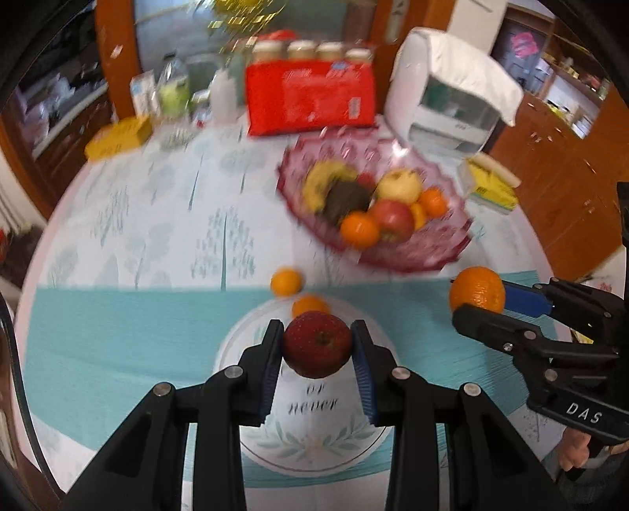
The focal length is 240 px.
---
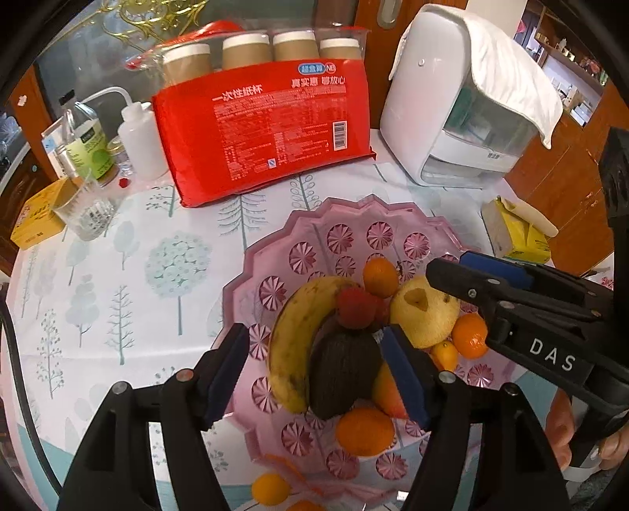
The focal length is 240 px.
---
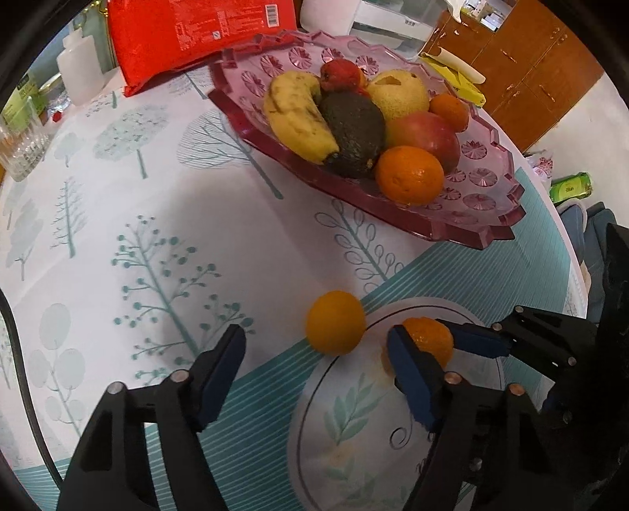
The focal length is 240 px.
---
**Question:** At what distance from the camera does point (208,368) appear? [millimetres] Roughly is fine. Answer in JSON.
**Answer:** {"result_mm": 77}

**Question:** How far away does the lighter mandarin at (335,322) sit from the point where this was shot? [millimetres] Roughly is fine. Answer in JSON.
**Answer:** {"result_mm": 117}

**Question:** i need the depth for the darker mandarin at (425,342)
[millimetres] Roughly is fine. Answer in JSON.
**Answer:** {"result_mm": 116}

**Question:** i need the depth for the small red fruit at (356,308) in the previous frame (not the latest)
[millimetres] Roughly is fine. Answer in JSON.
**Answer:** {"result_mm": 177}

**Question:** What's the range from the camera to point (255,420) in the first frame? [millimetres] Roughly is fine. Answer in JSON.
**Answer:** {"result_mm": 65}

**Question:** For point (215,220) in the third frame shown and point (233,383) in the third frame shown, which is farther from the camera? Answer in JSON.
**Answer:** {"result": "point (215,220) in the third frame shown"}

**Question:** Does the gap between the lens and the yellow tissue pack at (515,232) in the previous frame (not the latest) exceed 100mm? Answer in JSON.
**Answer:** {"result": true}

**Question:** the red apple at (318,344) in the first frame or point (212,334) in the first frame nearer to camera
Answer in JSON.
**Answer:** {"result": "red apple at (318,344) in the first frame"}

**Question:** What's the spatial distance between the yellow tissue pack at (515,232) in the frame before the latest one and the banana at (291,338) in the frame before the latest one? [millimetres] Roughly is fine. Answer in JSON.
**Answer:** {"result_mm": 357}

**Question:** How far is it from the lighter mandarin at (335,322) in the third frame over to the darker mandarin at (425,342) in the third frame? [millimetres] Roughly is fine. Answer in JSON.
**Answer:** {"result_mm": 52}

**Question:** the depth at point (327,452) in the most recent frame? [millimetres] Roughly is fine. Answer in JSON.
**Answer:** {"result_mm": 116}

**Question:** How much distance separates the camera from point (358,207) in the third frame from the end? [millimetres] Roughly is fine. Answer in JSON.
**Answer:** {"result_mm": 296}

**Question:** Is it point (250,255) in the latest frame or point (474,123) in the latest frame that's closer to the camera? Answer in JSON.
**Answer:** {"result": "point (250,255) in the latest frame"}

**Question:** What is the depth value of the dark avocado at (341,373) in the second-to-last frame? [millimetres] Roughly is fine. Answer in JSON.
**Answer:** {"result_mm": 165}

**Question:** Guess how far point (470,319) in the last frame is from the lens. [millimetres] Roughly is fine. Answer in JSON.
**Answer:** {"result_mm": 170}

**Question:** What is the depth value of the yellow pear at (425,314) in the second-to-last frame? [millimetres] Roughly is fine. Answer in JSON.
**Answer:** {"result_mm": 188}

